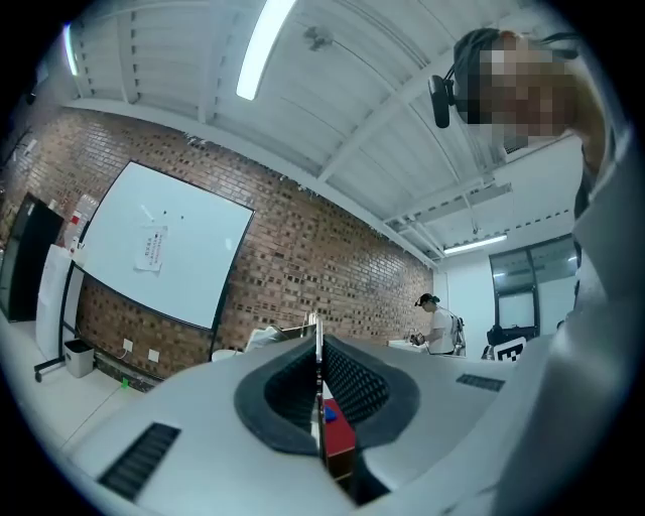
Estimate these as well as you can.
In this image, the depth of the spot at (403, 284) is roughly 2.74 m.
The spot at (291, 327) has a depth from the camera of 1.45 m.
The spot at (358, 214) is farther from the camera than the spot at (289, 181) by 0.57 m.
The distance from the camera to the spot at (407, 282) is 2.84 m.
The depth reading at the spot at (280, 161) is 1.81 m.
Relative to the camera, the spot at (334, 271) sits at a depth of 1.88 m.
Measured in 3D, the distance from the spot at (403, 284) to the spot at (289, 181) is 2.67 m.
